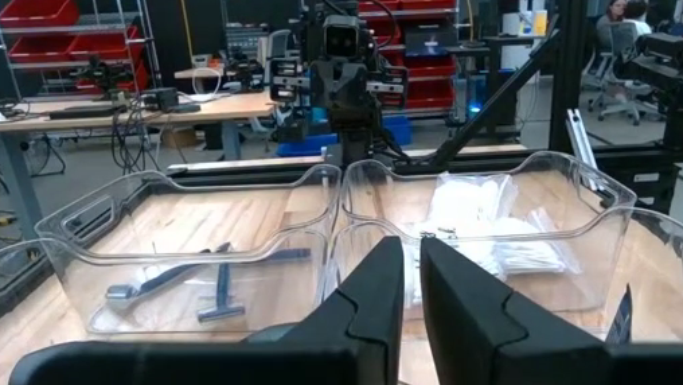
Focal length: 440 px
Operator: What distance is the spot at pixel (97, 42) from the camera at?
Robot: The camera sees the spot at pixel (97, 42) at a depth of 446cm.
Operator: What's the distance between the spot at pixel (59, 167) and the spot at pixel (97, 42)?
Robot: The Euclidean distance from the spot at pixel (59, 167) to the spot at pixel (97, 42) measures 132cm.
Operator: How far is the spot at pixel (38, 65) from where the picture was taken?
Robot: The distance from the camera to the spot at pixel (38, 65) is 439cm.
Operator: How far away from the viewer does the spot at pixel (59, 167) sit?
Robot: The spot at pixel (59, 167) has a depth from the camera of 411cm.
Operator: From where this photo was taken, how far away is the spot at pixel (205, 15)?
Robot: From where the picture was taken, the spot at pixel (205, 15) is about 451cm away.
Operator: Tell me how far into the scene the spot at pixel (174, 315) sits, measured from the camera.
Robot: The distance from the camera to the spot at pixel (174, 315) is 42cm.
Operator: In three-dimensional space, how far apart are the spot at pixel (174, 315) and the spot at pixel (205, 15)?
Robot: The straight-line distance between the spot at pixel (174, 315) and the spot at pixel (205, 15) is 468cm.
